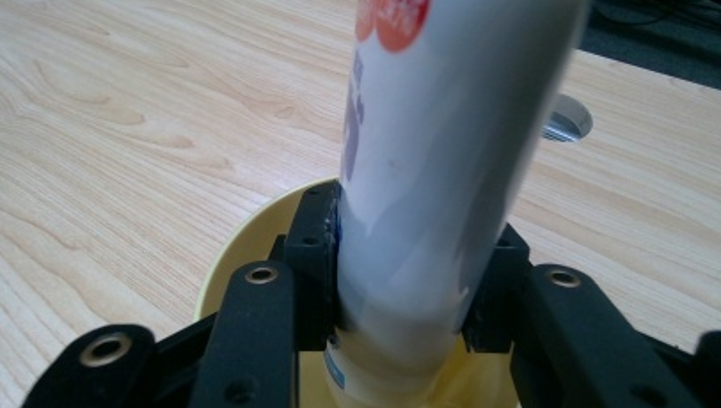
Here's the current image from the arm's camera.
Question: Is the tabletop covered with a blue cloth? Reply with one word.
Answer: No

Question: Would you say the white tube at (435,167) lies more than 2.9 centimeters from where the camera is?
Answer: yes

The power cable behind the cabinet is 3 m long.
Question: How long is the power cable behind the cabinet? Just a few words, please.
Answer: 3 m long

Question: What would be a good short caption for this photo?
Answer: Gripper holding a white container over a yellow bowl

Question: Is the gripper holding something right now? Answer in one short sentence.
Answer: Yes, it is holding a white cylindrical container.

